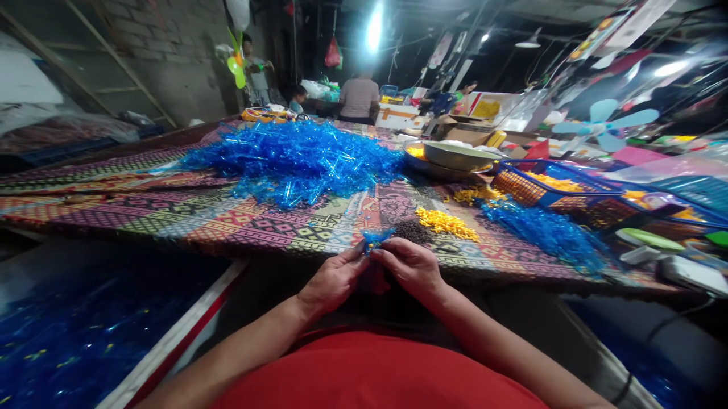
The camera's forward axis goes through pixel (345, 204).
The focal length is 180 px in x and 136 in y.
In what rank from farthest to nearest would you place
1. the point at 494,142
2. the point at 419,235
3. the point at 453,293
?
1. the point at 494,142
2. the point at 419,235
3. the point at 453,293

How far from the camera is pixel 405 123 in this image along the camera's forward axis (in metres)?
2.17

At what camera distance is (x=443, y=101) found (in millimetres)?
968

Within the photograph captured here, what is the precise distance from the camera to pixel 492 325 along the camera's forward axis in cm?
21.9

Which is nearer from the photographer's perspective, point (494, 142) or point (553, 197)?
point (553, 197)

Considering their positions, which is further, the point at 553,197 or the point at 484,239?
the point at 553,197

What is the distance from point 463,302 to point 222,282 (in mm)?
449

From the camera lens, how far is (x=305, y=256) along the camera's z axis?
1.135ft

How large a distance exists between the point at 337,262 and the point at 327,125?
60.6cm

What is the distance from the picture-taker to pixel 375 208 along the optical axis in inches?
19.38

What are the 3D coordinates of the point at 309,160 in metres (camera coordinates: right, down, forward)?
(-0.109, -0.179, 0.551)

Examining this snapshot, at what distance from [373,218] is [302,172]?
0.29m

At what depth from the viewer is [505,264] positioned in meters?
0.39

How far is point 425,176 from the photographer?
2.361ft

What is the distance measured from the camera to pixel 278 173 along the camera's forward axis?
0.55m

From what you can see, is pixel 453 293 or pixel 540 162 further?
pixel 540 162

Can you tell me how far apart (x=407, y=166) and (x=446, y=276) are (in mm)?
529

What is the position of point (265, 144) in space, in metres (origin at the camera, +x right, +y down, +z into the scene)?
(-0.245, -0.241, 0.550)

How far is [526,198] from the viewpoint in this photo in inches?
22.47

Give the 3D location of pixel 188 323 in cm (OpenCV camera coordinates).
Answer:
(-28.2, 28.6, 32.2)

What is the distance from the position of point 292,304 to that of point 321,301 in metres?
0.04

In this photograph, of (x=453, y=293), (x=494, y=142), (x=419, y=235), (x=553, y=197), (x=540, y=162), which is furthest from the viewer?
(x=494, y=142)

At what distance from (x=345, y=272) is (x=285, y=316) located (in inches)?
3.87
